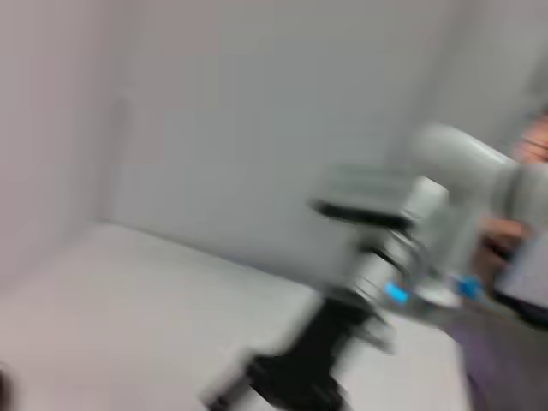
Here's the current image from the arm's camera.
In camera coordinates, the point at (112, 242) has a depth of 31 in.
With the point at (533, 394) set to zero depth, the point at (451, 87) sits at -42 in.
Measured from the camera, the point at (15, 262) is 24 in away.
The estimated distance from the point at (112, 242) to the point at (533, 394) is 62 in.
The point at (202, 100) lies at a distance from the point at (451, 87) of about 13 in.
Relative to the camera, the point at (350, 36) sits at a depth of 26 in.
